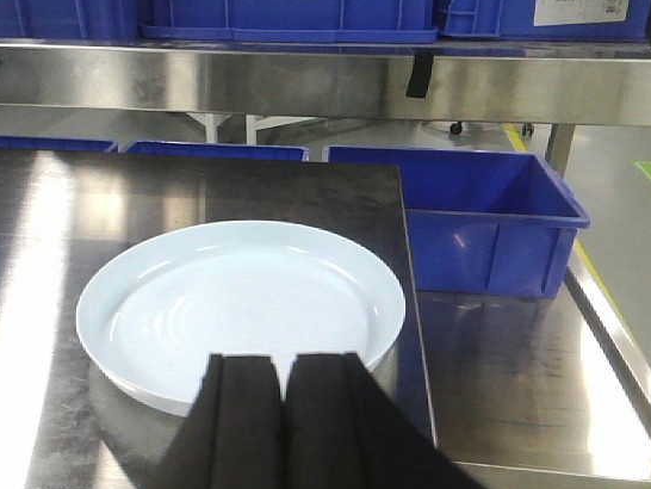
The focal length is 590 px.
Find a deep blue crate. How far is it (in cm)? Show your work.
Pixel: (318, 5)
Edges: (153, 5), (432, 5)
Apparent size = 432 − 153 = 279 px
Physical size ≈ 33.3 cm
Depth = focal length × physical size ÷ apparent size = 590 × 33.3 ÷ 279 = 70.4 cm
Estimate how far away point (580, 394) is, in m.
0.79
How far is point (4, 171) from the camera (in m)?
0.56
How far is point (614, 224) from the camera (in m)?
2.00
